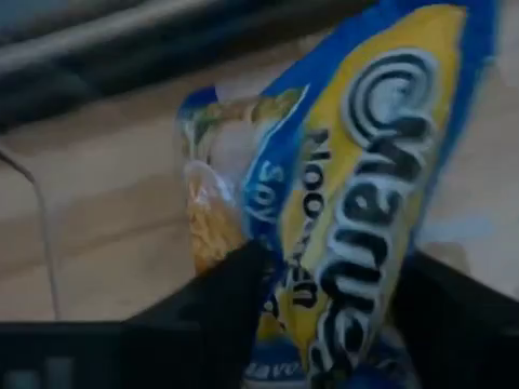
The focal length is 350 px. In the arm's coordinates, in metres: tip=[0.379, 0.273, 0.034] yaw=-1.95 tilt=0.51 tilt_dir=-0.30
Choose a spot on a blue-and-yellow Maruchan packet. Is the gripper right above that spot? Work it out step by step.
Blue-and-yellow Maruchan packet: at (353, 205)
Going straight down, the gripper lands at: (327, 259)
Offset right in the image ≈ 0.005 m
Offset up in the image ≈ 0.013 m
Image right, in the arm's axes = (cos(yaw), sin(yaw)) = (cos(-1.95), sin(-1.95)) = (-0.370, -0.929)
Image up, in the arm's axes = (-sin(yaw), cos(yaw)) = (0.929, -0.370)
Move = offset right × image right + offset up × image up = 0.005 × (-0.370, -0.929) + 0.013 × (0.929, -0.370) = (0.010, -0.009) m
Goal = tip + move = (0.379, 0.273) + (0.010, -0.009) = (0.389, 0.264) m
Distance to move = √(0.010² + (-0.009)²) = 0.013 m
Lined up (within 0.02 m)? 0.013 < 0.02, so yes
